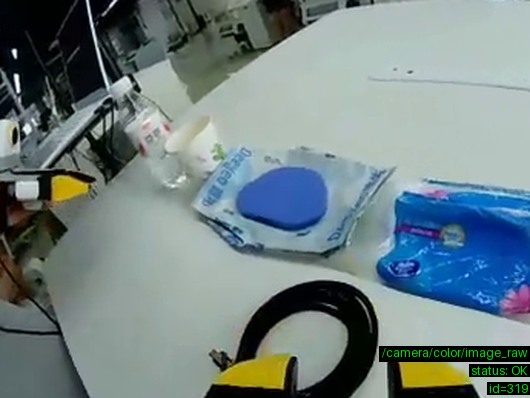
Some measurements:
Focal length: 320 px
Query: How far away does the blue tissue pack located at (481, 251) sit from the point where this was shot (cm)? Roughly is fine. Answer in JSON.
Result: {"result_cm": 18}
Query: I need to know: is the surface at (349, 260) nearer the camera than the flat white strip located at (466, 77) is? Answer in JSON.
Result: {"result": true}
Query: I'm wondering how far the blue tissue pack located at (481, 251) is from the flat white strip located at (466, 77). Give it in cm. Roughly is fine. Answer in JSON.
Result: {"result_cm": 30}
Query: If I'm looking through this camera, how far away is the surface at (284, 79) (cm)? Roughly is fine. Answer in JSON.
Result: {"result_cm": 62}
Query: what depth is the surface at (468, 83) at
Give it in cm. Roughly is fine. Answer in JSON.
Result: {"result_cm": 35}
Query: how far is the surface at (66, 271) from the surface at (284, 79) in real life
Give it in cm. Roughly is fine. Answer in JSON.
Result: {"result_cm": 54}
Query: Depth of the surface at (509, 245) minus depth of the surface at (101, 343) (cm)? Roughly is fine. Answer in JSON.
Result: {"result_cm": -14}
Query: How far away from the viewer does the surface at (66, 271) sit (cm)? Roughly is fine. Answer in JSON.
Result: {"result_cm": 47}
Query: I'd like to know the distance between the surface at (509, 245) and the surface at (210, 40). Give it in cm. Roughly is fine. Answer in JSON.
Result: {"result_cm": 540}
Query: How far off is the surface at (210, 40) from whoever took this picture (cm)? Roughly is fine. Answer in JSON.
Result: {"result_cm": 479}
